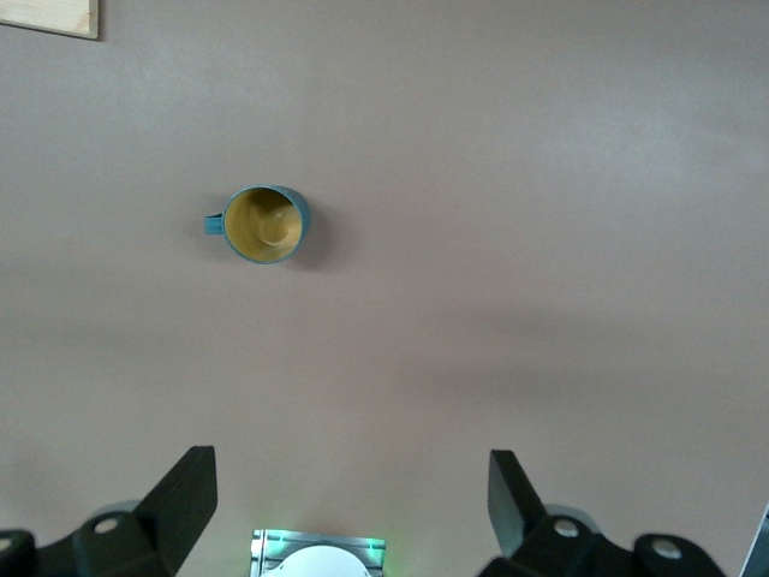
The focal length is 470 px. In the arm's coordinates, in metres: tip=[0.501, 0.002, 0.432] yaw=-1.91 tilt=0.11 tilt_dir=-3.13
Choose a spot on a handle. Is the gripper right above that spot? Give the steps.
Handle: pixel (214, 227)
Going straight down, the gripper lands at: (362, 264)
Offset right in the picture ≈ -0.156 m
Offset up in the picture ≈ 0.054 m
Picture right, in the arm's axes = (cos(yaw), sin(yaw)) = (cos(-1.91), sin(-1.91)) = (-0.333, -0.943)
Picture up, in the arm's axes = (-sin(yaw), cos(yaw)) = (0.943, -0.333)
Move = offset right × picture right + offset up × picture up = -0.156 × (-0.333, -0.943) + 0.054 × (0.943, -0.333) = (0.103, 0.129) m
New position = tip + move = (0.501, 0.002) + (0.103, 0.129) = (0.604, 0.131) m
Length of the move = √(0.103² + 0.129²) = 0.165 m
Lined up (within 0.02 m)? 0.165 ≥ 0.02, so no
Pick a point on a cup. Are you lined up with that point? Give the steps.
Cup: pixel (262, 221)
Going straight down, the gripper lands at: (362, 264)
Offset right in the picture ≈ -0.120 m
Offset up in the picture ≈ 0.055 m
Picture right, in the arm's axes = (cos(yaw), sin(yaw)) = (cos(-1.91), sin(-1.91)) = (-0.333, -0.943)
Picture up, in the arm's axes = (-sin(yaw), cos(yaw)) = (0.943, -0.333)
Move = offset right × picture right + offset up × picture up = -0.120 × (-0.333, -0.943) + 0.055 × (0.943, -0.333) = (0.092, 0.095) m
New position = tip + move = (0.501, 0.002) + (0.092, 0.095) = (0.593, 0.097) m
Length of the move = √(0.092² + 0.095²) = 0.132 m
Lined up (within 0.02 m)? 0.132 ≥ 0.02, so no
